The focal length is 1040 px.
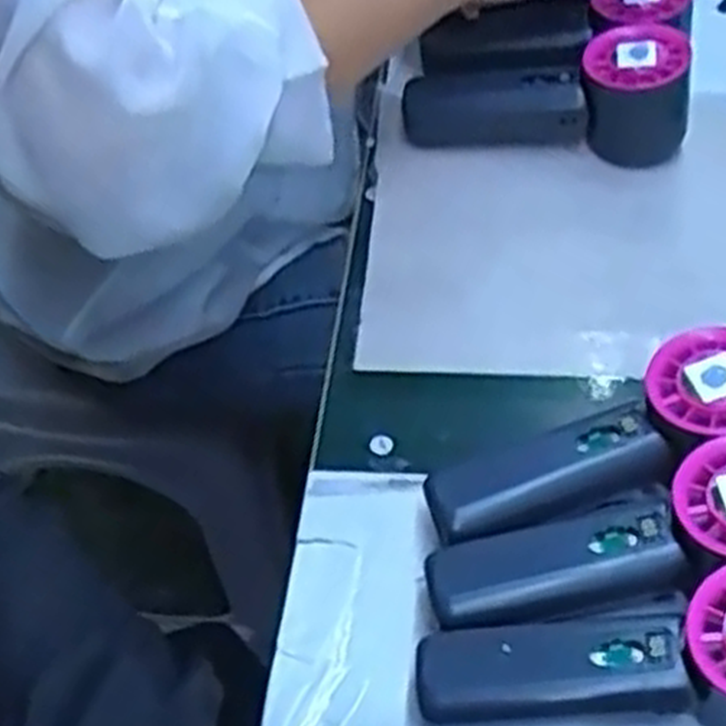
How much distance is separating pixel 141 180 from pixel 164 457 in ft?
1.484

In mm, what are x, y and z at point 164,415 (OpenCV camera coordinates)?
(-153, 44, 834)

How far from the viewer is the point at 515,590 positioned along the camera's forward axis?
388 mm

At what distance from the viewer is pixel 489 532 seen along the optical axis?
0.414 meters

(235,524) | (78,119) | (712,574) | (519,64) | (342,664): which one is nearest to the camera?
(712,574)

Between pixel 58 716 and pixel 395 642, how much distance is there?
0.430ft

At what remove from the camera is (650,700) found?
0.357 m

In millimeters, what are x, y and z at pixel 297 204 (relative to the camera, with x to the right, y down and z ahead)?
(-42, -103, 724)

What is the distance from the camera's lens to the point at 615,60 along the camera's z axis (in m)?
0.574

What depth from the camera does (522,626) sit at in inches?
14.81

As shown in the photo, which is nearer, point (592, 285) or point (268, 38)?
point (268, 38)

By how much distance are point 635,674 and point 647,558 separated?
0.048 metres

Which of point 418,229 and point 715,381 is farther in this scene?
point 418,229

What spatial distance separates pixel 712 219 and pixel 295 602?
0.316m

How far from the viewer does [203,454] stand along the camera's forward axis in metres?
0.872

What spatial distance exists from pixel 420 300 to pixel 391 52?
16.8cm

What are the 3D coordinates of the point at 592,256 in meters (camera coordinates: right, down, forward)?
(0.123, -0.056, 0.557)

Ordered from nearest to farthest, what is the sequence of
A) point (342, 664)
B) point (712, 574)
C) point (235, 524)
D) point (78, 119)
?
point (712, 574) < point (342, 664) < point (78, 119) < point (235, 524)

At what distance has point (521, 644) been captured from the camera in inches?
14.64

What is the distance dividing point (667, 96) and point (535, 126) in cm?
7.4

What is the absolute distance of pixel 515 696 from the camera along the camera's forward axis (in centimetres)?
36.3

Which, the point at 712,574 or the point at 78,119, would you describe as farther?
the point at 78,119

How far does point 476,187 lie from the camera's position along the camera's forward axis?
1.960ft
